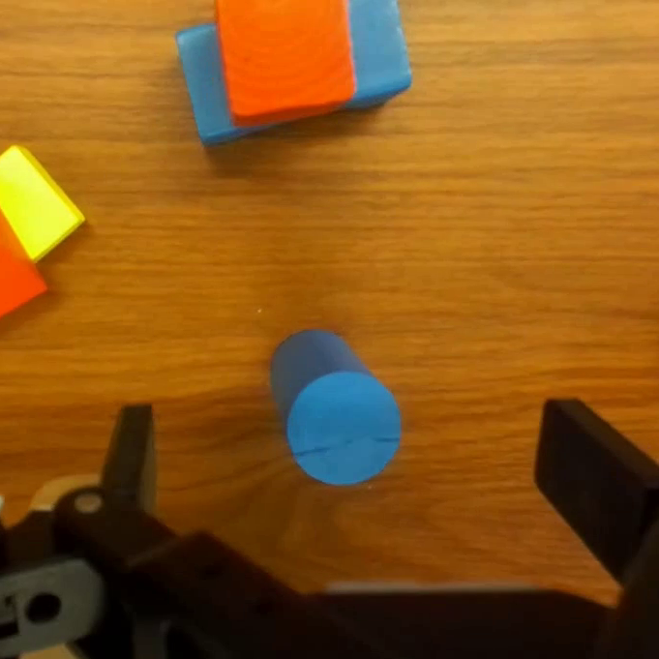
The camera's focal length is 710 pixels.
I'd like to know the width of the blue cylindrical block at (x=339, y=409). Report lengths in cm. approx. 3cm
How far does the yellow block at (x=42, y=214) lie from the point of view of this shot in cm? approx. 22cm
